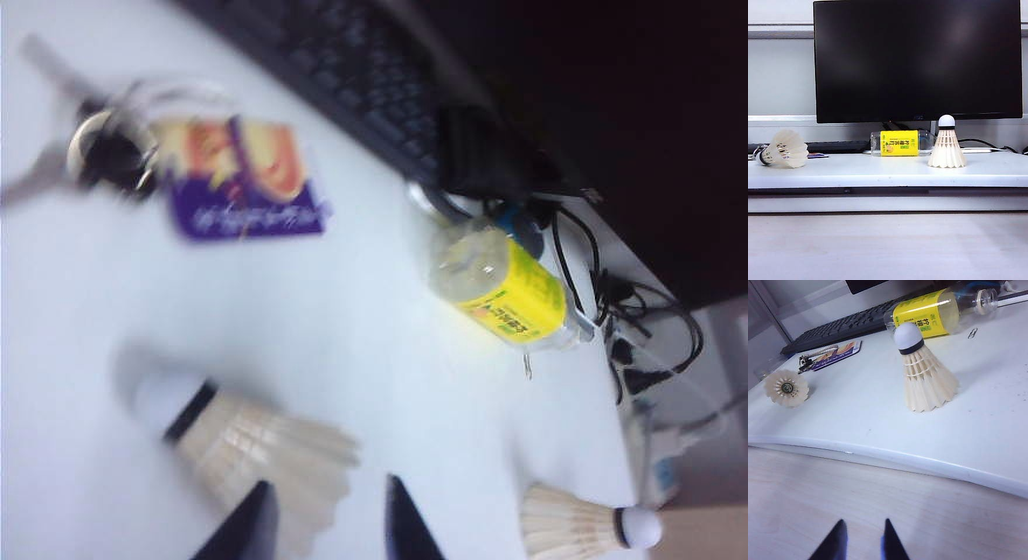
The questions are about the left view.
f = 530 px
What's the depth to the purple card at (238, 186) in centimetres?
approx. 27.5 cm
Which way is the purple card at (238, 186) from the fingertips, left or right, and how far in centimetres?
left: 6.8 cm
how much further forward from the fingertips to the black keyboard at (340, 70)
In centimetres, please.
approx. 29.9 cm
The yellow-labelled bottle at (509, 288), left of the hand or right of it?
right
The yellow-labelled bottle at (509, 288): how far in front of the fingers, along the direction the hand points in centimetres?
approx. 26.2 cm
